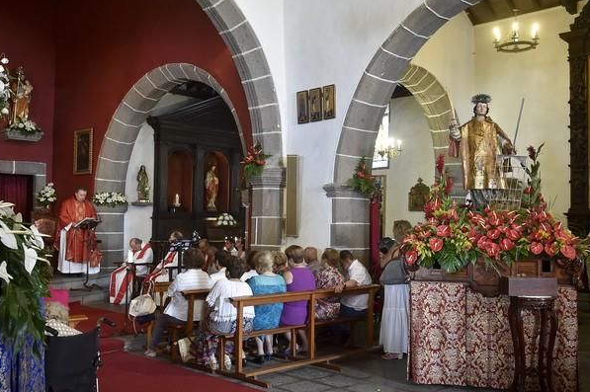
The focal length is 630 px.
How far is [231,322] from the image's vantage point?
5504 mm

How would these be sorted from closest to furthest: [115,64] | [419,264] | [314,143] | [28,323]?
1. [28,323]
2. [419,264]
3. [314,143]
4. [115,64]

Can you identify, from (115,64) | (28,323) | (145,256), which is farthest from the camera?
(115,64)

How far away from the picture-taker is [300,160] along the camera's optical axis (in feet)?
27.7

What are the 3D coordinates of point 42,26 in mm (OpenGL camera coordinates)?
(-5262, 3548, -13295)

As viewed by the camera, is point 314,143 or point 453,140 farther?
point 314,143

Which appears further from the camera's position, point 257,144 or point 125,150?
point 125,150

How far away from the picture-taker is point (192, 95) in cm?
1314

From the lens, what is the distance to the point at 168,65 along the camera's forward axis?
10549 millimetres

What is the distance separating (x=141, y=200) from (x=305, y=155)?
5158 millimetres

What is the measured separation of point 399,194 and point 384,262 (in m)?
7.99

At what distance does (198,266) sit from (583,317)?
6.15 m

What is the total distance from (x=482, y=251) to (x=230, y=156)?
998 cm

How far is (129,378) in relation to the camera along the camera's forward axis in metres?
5.38

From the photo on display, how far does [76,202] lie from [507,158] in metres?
8.06

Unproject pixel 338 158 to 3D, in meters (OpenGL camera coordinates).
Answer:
(0.55, 0.47, -7.97)

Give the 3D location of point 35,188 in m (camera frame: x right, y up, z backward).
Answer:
(-5.33, 0.16, -13.00)

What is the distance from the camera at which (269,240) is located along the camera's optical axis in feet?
27.7

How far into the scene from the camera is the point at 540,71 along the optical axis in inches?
462

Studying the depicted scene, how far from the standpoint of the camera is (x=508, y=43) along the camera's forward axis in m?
10.5

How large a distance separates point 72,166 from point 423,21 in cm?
812

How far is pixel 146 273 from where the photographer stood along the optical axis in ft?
32.1

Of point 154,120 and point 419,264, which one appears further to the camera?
point 154,120
